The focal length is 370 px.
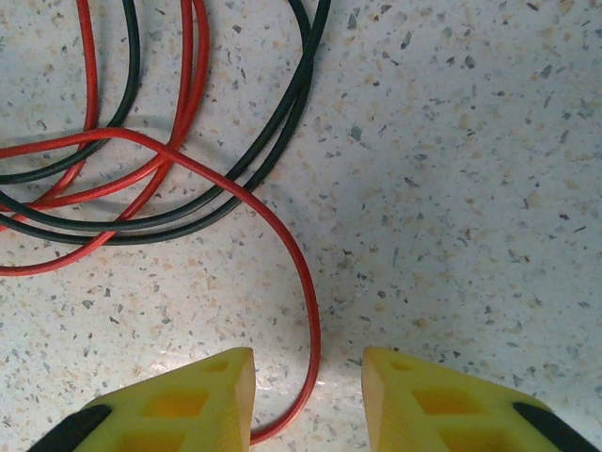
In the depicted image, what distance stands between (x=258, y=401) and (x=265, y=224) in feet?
0.191

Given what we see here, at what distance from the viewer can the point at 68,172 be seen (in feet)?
0.408

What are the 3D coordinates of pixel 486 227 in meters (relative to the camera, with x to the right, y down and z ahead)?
(0.051, -0.001, 0.101)

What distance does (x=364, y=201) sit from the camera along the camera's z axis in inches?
4.21

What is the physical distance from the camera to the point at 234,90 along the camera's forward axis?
11.2 centimetres

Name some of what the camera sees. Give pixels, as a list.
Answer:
- cables [169, 162]

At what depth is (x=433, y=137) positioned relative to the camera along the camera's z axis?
0.333 ft

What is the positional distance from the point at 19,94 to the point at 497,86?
156 mm

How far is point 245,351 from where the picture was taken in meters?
0.088

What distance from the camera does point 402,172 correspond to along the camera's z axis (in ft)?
0.341

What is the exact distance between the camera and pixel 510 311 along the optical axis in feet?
0.331

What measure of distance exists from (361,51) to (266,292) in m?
0.076

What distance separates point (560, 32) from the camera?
93 millimetres

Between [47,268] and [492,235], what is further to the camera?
[47,268]

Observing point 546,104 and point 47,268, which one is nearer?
point 546,104

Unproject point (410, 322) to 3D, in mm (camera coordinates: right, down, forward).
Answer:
(32, 27, 107)

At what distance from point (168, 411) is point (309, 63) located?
9.4 cm
